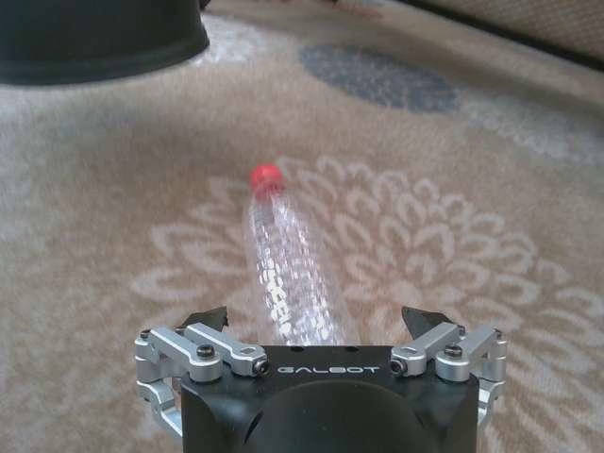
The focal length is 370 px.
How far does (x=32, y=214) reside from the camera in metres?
0.307

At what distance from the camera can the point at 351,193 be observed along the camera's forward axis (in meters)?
0.431

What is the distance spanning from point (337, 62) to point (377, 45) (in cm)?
27.3

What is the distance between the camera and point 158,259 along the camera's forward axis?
0.301 meters

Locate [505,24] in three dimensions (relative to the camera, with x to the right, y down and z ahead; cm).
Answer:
(85.7, -84.4, 151.0)

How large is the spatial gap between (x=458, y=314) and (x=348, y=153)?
0.265 metres

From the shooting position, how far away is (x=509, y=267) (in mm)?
390

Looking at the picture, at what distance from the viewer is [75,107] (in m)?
0.449

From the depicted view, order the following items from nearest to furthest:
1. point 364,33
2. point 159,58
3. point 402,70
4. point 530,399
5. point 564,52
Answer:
point 530,399, point 159,58, point 402,70, point 364,33, point 564,52

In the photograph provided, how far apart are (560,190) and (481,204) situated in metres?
0.184

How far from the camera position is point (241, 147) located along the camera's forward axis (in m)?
0.458

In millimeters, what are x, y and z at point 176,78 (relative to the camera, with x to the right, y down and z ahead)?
(-188, -233, 572)

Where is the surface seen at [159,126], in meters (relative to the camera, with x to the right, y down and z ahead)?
(-0.170, -0.126, 0.456)

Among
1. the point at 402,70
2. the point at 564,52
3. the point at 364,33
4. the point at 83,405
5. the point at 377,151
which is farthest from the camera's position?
the point at 564,52

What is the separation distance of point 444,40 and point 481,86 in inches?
18.49

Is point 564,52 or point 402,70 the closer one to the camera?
point 402,70

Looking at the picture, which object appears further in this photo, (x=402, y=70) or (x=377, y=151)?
(x=402, y=70)

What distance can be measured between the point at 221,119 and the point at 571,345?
0.465 m

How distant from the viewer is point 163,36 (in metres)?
0.322

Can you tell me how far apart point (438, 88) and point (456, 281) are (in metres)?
0.614

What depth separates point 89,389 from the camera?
216mm

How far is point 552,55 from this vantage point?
150.5 cm
